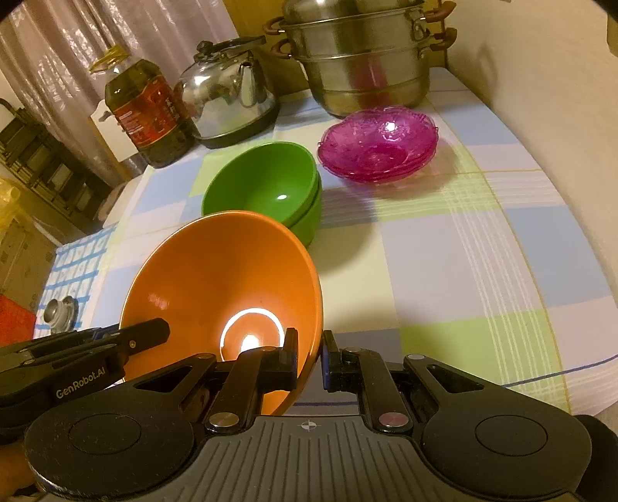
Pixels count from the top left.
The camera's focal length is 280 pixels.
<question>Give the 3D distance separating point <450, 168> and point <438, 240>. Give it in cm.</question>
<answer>approx 14.4 cm</answer>
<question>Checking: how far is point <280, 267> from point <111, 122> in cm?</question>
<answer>Close to 171.0 cm.</answer>
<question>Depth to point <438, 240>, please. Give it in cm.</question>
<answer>I'd say 33.3 cm.</answer>
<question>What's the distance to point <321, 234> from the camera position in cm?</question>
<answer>It's roughly 39.2 cm from the lens.</answer>
